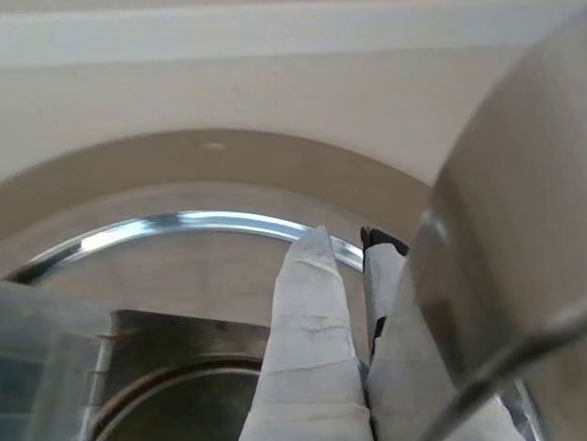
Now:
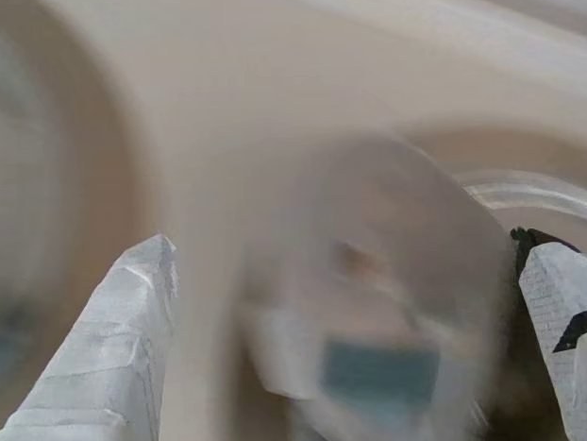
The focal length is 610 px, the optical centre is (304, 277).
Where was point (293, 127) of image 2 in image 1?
out of view
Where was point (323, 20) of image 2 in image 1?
out of view
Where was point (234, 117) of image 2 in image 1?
out of view
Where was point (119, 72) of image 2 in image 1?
out of view
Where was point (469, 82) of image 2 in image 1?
[45, 97]
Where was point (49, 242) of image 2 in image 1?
out of view
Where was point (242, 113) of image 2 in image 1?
out of view
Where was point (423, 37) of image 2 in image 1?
out of view
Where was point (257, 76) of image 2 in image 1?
out of view
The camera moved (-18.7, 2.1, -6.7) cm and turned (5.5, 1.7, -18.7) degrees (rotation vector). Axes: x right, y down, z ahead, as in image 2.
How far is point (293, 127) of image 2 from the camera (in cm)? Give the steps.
Same point in image 1: out of view, so can't triangulate
Estimated depth ≈ 29.8 cm
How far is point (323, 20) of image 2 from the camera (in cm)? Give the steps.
Same point in image 1: out of view, so can't triangulate
Estimated depth ≈ 33.2 cm
